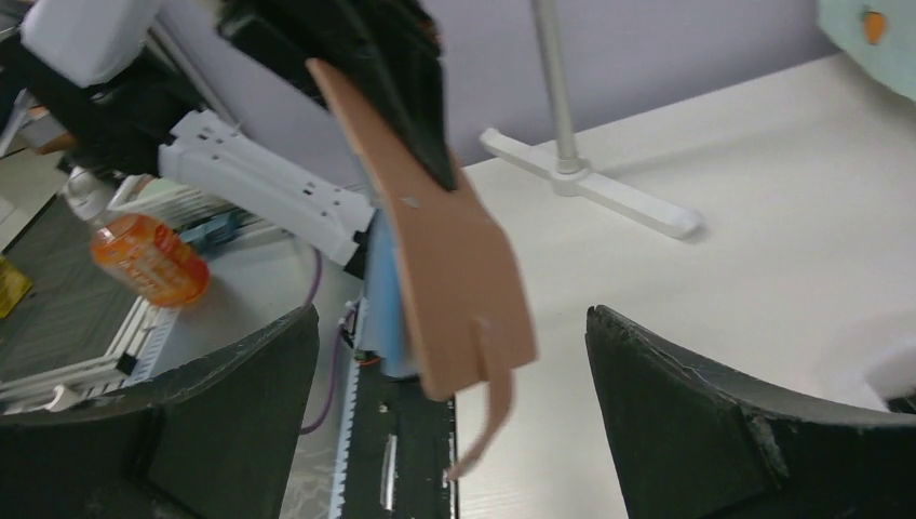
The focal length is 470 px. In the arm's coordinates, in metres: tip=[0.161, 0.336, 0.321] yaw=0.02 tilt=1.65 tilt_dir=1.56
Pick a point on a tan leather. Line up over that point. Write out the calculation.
Tan leather: pixel (466, 305)
Where the gripper would land: (492, 389)
Gap right in the image: about -0.004 m
Gap up in the image: about 0.029 m
Image right, in the arm's axes = (cos(yaw), sin(yaw)) = (cos(0.02), sin(0.02)) = (1.000, 0.020)
Image up, in the arm's axes = (-sin(yaw), cos(yaw)) = (-0.020, 1.000)
Move = gap right * image right + gap up * image up = -0.004 * (1.000, 0.020) + 0.029 * (-0.020, 1.000) = (-0.005, 0.029) m
New position = tip + move = (0.161, 0.336) + (-0.005, 0.029) = (0.156, 0.365) m
Distance to move = sqrt((-0.005)^2 + 0.029^2) = 0.029 m
Already lined up (within 0.02 m)? 0.029 >= 0.02, so no
